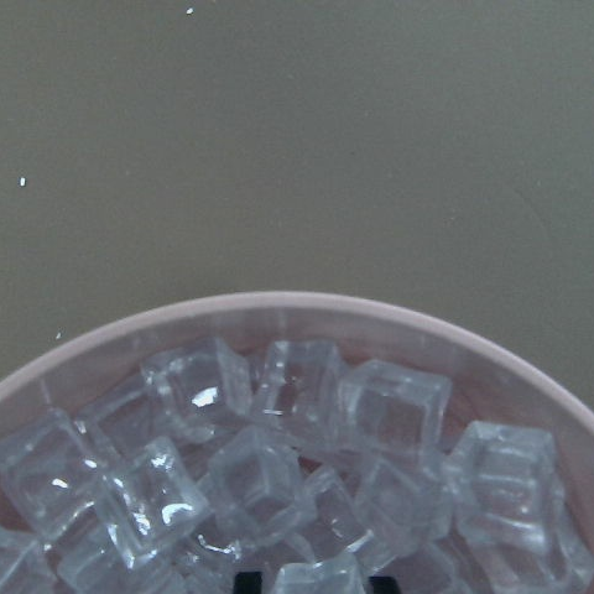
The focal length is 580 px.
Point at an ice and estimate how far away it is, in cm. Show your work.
Pixel: (50, 470)
Endpoints: (18, 430), (84, 519)
Apparent size = √((84 - 18)² + (519 - 430)²) = 111 px
Actual size ≈ 2.8 cm
Depth = focal length × actual size / apparent size = 580 × 2.8 / 111 = 14.6 cm
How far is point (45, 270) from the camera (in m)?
0.218
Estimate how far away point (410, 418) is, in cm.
14.8
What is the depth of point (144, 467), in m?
0.147
